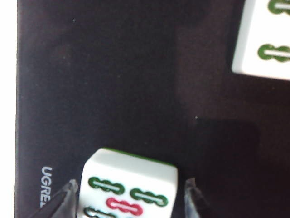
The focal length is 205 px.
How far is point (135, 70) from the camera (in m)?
0.104
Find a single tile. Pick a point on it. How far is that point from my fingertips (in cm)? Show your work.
Where the fingertips would meet: at (128, 192), depth ≈ 9.5 cm
Single tile: at (129, 188), depth ≈ 9.2 cm
Ahead = object depth − fingertip depth = 9.2 − 9.5 = -0.3 cm
Right of the fingertips ≈ 0.1 cm
Down from the fingertips ≈ -0.3 cm
Straight-line distance = √(ahead² + right² + down²) = √((-0.3)² + 0.1² + (-0.3)²) = 0.4 cm
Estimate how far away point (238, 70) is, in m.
0.083
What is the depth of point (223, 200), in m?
0.111
